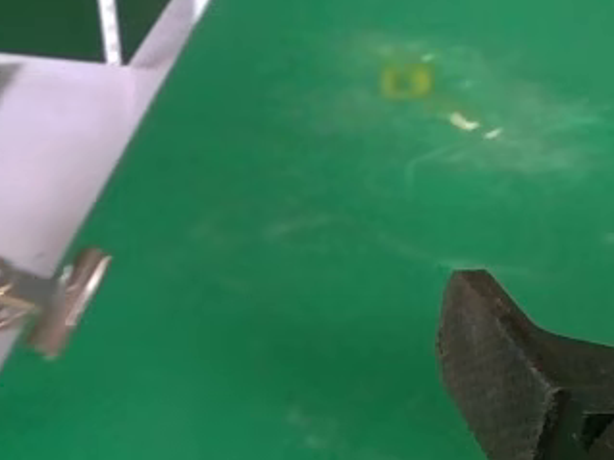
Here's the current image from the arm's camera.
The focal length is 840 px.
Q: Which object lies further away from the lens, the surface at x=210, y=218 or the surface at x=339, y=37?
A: surface at x=339, y=37
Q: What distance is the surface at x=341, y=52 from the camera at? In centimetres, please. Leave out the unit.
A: 61.5
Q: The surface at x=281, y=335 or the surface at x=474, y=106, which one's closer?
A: surface at x=281, y=335
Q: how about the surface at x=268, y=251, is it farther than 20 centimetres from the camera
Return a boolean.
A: True
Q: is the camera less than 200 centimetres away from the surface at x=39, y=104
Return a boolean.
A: True
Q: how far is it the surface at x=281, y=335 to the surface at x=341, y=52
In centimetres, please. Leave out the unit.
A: 27.2
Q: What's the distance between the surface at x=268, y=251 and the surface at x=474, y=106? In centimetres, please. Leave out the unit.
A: 19.4
